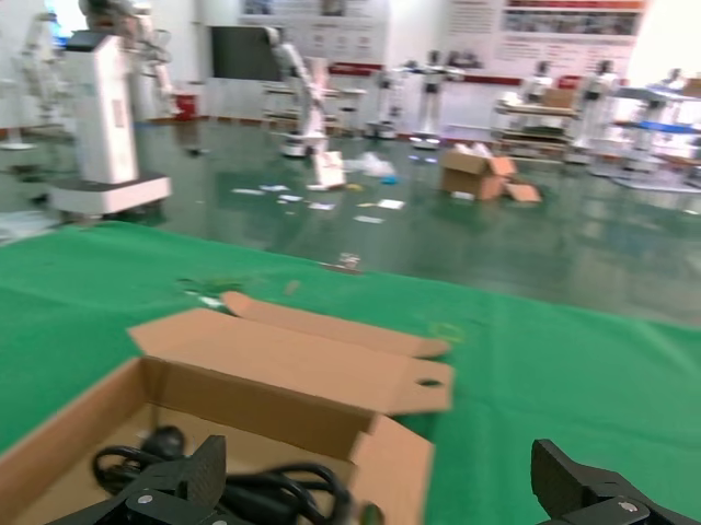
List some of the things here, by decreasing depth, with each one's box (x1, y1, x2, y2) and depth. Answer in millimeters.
- white mobile robot: [402, 50, 466, 150]; 5825 mm
- white mobile robot: [365, 70, 402, 140]; 5825 mm
- black monitor: [209, 26, 284, 82]; 5511 mm
- wall poster: [444, 0, 647, 79]; 5210 mm
- white mobile robot: [515, 61, 554, 129]; 5204 mm
- open cardboard box: [542, 89, 576, 109]; 5146 mm
- white mobile robot: [566, 60, 619, 164]; 4984 mm
- white mobile robot: [265, 27, 327, 158]; 4750 mm
- white mobile robot: [659, 68, 687, 92]; 4587 mm
- white mobile robot: [19, 12, 70, 127]; 3891 mm
- open cardboard box: [440, 149, 517, 200]; 3751 mm
- white paper sheet: [377, 199, 405, 210]; 3621 mm
- white mobile robot: [49, 0, 177, 217]; 2283 mm
- open cardboard box: [0, 293, 452, 525]; 373 mm
- black power cable: [92, 427, 352, 525]; 269 mm

